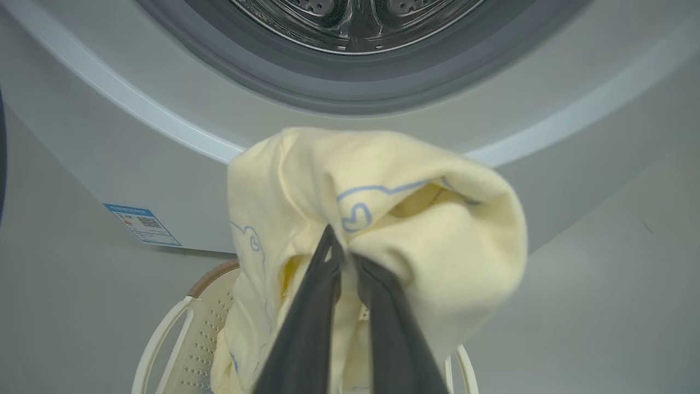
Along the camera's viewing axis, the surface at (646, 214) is 61.1 centimetres out.
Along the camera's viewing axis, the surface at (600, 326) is 42.8 centimetres out.
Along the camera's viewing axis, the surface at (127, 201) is 31.9 centimetres out.
